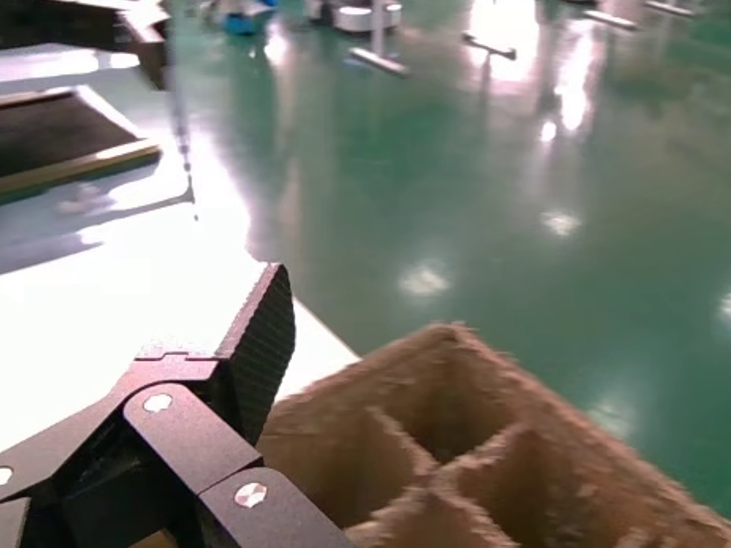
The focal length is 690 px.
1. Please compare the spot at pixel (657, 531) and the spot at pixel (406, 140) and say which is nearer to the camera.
the spot at pixel (657, 531)
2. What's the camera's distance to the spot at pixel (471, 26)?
4.93 m
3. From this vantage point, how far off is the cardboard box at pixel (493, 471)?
0.48 m
